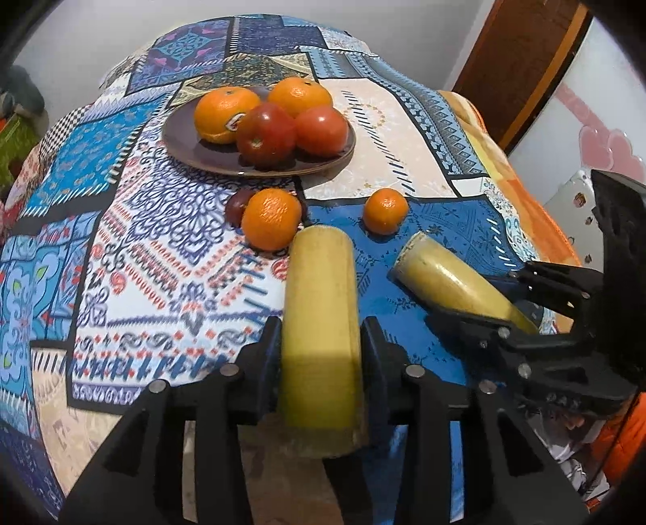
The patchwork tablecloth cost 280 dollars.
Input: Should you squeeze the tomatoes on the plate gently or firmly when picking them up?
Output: Gently
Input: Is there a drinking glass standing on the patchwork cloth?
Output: No, there isn't.
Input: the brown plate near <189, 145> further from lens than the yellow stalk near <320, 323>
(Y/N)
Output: Y
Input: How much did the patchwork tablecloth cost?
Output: The patchwork tablecloth cost 280 dollars.
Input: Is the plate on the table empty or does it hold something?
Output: The plate is holding several round fruits.
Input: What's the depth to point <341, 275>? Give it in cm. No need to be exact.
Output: 11 centimetres
